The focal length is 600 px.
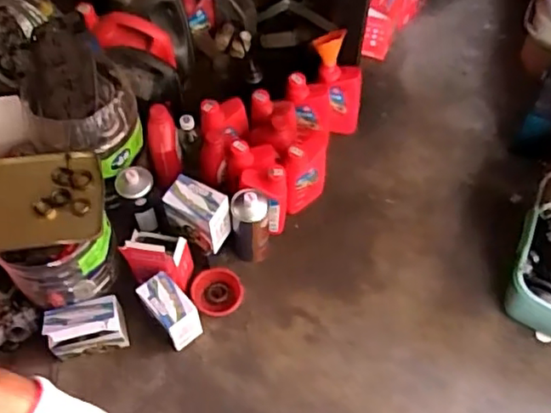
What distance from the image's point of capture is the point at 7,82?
1.428m

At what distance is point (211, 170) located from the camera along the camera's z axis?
1.457m

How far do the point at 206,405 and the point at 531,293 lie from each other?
750mm

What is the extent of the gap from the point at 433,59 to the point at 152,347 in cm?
120.9

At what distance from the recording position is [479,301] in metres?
1.459

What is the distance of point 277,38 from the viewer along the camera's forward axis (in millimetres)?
1860

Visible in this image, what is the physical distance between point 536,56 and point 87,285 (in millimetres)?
1367

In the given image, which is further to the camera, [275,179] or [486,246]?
[486,246]

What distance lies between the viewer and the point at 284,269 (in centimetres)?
149.7

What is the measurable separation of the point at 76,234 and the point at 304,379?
0.605 metres

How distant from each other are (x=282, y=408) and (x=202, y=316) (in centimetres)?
28.3

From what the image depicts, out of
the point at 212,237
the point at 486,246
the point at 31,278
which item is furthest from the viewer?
the point at 486,246

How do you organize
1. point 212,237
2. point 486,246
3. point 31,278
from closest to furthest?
1. point 31,278
2. point 212,237
3. point 486,246

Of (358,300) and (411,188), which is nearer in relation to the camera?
(358,300)

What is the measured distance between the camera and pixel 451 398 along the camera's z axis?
133.8 centimetres

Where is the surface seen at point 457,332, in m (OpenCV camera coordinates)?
(0.420, 0.298, 1.410)

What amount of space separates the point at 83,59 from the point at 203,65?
58.1cm

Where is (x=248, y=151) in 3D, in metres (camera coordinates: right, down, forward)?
(-0.066, -0.123, 1.418)

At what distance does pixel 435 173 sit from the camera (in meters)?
1.662

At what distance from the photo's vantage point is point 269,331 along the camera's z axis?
140.6cm

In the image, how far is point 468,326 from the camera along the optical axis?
55.84 inches

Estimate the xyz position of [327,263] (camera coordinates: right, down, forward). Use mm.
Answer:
(128, 147, 1504)

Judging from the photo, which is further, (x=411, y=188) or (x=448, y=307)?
(x=411, y=188)
